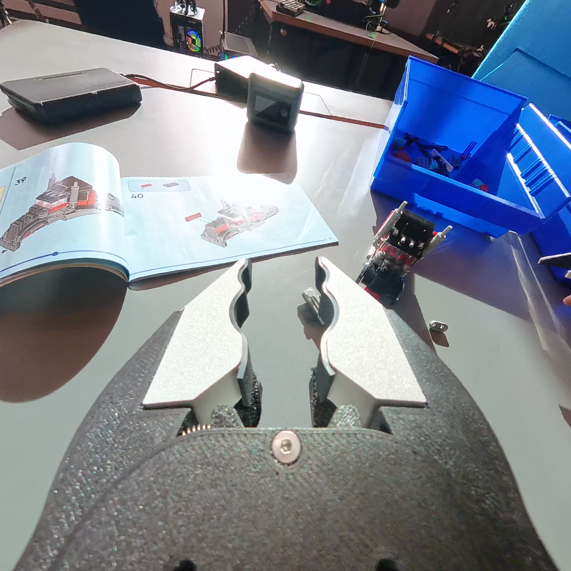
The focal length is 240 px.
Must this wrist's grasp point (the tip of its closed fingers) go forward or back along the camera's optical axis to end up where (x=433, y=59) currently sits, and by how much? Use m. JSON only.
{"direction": "forward", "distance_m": 1.518}

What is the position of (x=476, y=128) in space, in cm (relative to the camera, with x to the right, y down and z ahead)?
(35.6, -29.3, 44.6)

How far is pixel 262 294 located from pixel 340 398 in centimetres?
13.7

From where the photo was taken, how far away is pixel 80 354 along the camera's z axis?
14.8 cm

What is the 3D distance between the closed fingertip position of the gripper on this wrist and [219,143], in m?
0.253

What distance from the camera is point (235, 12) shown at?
234.3 centimetres

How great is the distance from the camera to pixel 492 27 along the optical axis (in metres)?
2.480

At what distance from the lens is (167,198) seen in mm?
238

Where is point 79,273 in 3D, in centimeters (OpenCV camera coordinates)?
(-15.2, -0.9, 17.7)

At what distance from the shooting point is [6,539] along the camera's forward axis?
103 millimetres

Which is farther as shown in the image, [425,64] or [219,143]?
[425,64]

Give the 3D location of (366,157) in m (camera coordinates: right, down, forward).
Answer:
(0.131, -0.208, 0.389)

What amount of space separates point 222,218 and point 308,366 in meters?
0.162

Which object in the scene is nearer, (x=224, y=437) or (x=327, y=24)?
(x=224, y=437)

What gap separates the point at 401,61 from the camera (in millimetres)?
1893

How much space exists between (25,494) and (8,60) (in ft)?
1.680

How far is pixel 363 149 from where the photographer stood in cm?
40.4

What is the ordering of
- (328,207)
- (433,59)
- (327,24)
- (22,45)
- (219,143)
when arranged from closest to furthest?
1. (328,207)
2. (219,143)
3. (22,45)
4. (327,24)
5. (433,59)

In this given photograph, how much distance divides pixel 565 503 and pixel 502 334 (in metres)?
0.124

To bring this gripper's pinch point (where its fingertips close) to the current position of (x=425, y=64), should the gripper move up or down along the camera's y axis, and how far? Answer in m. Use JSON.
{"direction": "up", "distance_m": 0.363}

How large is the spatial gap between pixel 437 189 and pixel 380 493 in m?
0.333

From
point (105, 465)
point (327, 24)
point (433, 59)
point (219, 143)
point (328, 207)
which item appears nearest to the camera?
point (105, 465)

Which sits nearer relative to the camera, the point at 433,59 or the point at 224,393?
the point at 224,393

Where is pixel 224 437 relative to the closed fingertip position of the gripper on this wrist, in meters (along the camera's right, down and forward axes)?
(-0.013, 0.049, -0.100)

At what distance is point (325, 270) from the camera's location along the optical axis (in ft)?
0.392

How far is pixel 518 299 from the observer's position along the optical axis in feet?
0.881

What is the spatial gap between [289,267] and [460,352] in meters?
0.169
